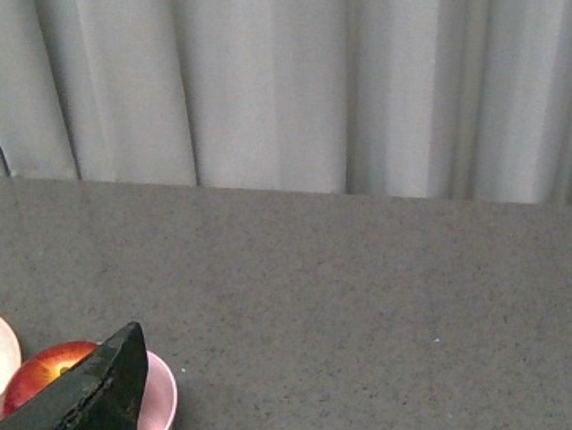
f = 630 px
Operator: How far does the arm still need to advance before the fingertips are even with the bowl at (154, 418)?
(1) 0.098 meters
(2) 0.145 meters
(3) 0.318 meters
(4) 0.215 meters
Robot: 4
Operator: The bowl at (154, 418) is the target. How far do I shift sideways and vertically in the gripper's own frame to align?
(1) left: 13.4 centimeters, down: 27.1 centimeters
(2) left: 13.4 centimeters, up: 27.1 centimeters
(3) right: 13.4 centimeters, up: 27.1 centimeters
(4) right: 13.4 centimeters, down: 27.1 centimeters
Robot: 1
